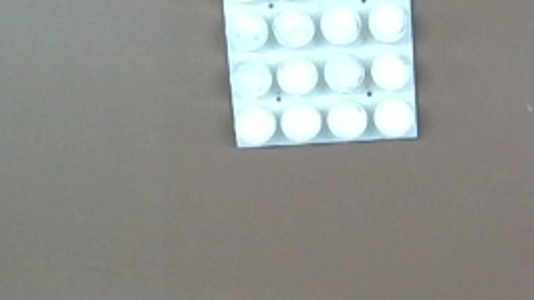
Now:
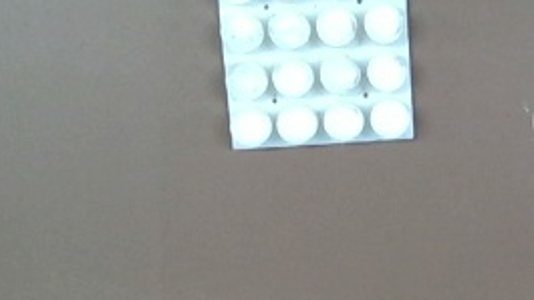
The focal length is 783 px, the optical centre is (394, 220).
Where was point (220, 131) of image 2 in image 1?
[224, 129]
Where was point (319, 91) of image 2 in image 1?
[323, 90]
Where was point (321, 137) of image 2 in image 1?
[325, 136]
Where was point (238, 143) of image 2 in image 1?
[242, 142]
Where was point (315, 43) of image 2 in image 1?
[319, 41]
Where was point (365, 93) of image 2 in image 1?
[369, 92]
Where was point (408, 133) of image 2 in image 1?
[411, 132]
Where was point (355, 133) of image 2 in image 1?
[359, 132]
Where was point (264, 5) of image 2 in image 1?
[269, 3]
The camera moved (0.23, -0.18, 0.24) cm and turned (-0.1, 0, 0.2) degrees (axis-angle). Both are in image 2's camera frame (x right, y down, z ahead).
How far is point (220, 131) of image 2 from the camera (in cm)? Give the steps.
In image 1: (224, 129)
Lens distortion: small
With the camera's turn undone = (224, 129) rotated by (0.1, 0, -0.2) degrees = (224, 128)
Disparity in x = 224 - 220 = 4 px, too small to triangulate
Estimated depth ≈ 54.6 cm
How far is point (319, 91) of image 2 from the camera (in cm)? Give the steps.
In image 1: (323, 90)
Lens distortion: small
With the camera's turn undone = (323, 90) rotated by (0.1, 0, -0.2) degrees = (323, 89)
Disparity in x = 323 - 319 = 4 px, too small to triangulate
Estimated depth ≈ 54.0 cm
